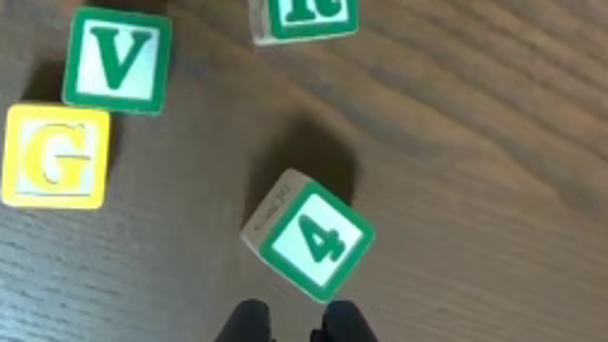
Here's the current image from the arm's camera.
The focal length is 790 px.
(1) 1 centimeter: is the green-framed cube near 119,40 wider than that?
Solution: yes
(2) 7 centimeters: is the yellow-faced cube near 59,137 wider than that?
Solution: no
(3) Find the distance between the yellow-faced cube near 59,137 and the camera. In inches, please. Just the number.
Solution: 9.3
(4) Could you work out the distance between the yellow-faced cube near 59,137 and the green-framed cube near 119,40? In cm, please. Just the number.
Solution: 3.4
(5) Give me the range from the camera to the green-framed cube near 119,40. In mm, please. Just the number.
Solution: 242
